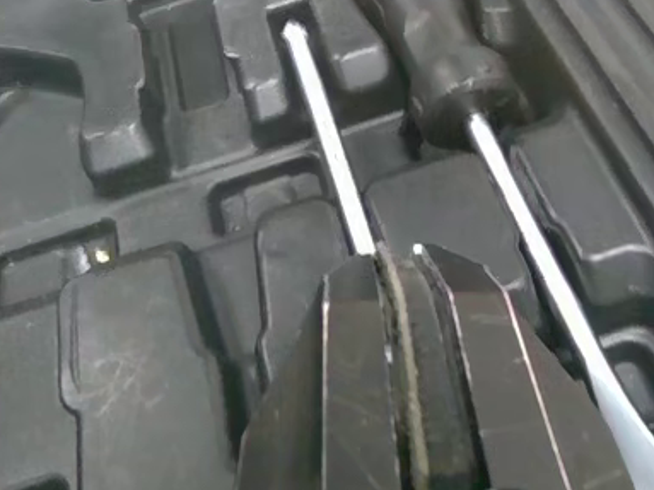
Between the point at (185, 291) and the point at (229, 135), the object deeper in the scene is the point at (229, 135).
The Euclidean distance from the point at (509, 227) to the point at (535, 417) measures 53 mm.
The camera sees the point at (103, 9) at a depth of 155 mm.
Of the point at (535, 417) and the point at (509, 227), the one sitting further away is the point at (509, 227).
From the viewpoint of this photo, the point at (280, 308) is 115 mm away.
The z-distance from the camera to the point at (559, 140) is 116 mm.
The direct distance between the point at (559, 140) and the point at (280, 308) works out to 57 mm.
